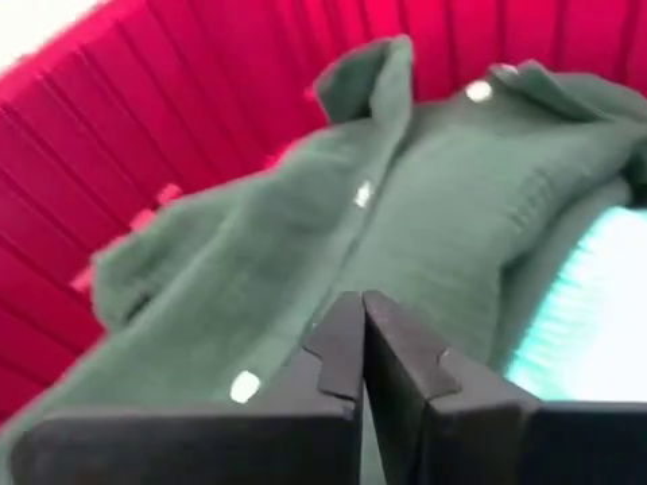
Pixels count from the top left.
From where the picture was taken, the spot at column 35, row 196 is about 29.6 centimeters away.
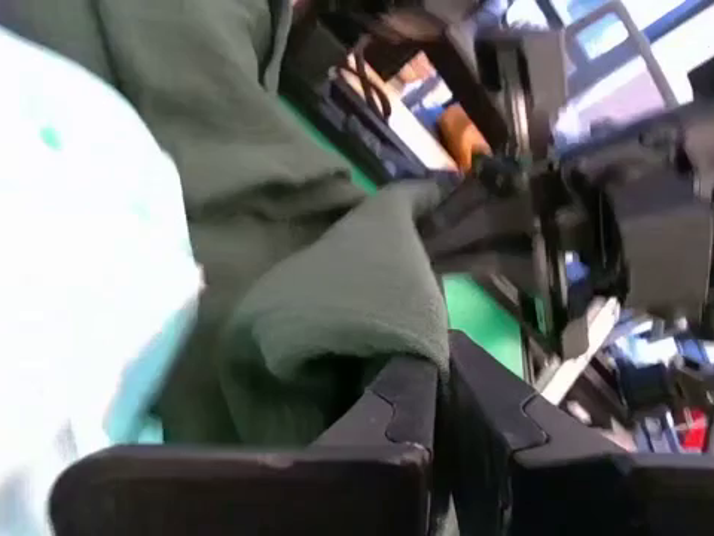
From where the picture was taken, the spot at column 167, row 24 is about 22.3 centimeters away.
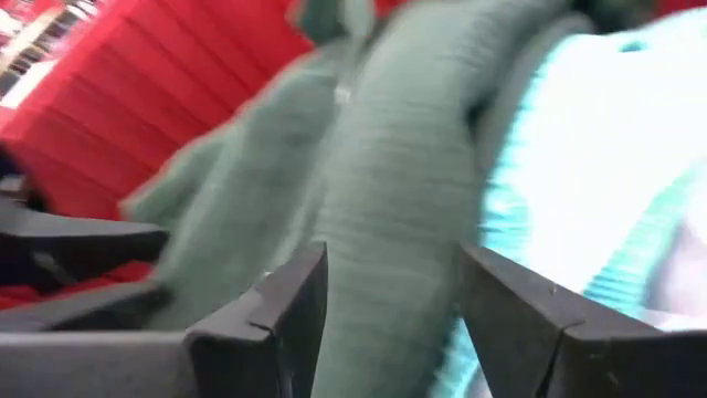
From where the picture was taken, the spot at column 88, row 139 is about 28.6 centimeters away.
